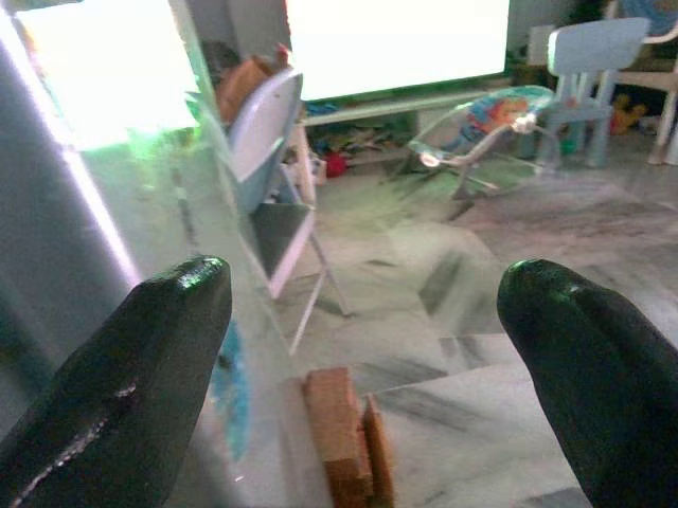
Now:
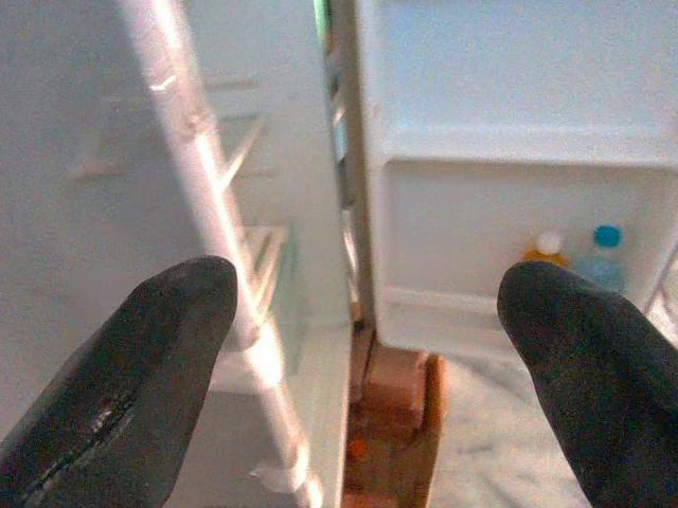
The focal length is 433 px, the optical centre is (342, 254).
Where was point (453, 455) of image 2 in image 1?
out of view
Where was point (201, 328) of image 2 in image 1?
on the gripper
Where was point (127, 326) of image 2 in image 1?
on the gripper
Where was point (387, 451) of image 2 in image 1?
out of view
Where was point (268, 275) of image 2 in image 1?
hidden
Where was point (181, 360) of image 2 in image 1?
on the gripper
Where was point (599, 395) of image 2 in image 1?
on the gripper
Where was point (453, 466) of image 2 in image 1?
out of view
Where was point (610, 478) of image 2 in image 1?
on the gripper
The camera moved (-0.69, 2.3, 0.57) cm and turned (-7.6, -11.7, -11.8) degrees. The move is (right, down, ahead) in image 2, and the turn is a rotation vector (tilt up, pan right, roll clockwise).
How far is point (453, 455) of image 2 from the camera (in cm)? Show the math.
Match in image 1: out of view, so can't triangulate
Depth ≈ 84.9 cm
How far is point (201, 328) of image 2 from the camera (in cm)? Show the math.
Match in image 1: it moves with the camera, so can't triangulate
Depth ≈ 8.0 cm
